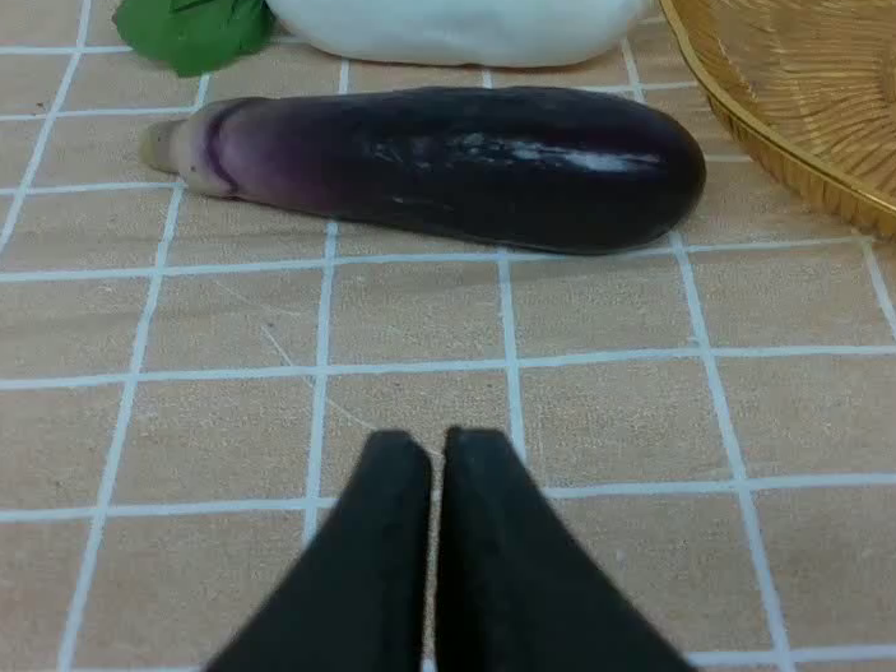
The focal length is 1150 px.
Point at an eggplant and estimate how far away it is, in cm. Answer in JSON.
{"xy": [524, 166], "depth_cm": 29.7}
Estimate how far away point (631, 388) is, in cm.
28.2
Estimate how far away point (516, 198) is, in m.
0.299
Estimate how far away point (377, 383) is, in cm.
28.7
